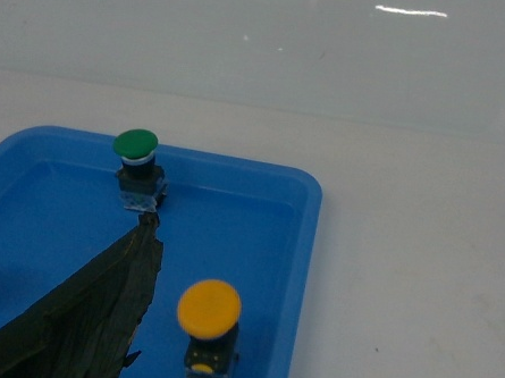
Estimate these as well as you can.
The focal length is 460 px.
If someone pokes the right side of the green button at (134, 143) from the camera's perspective, does it slide farther or closer with respect to the yellow cap at (210, 307)? Answer: Farther.
Pulling the green button at (134, 143) toward the side edge of the photo it's farthest from: left or right? Answer: Right.
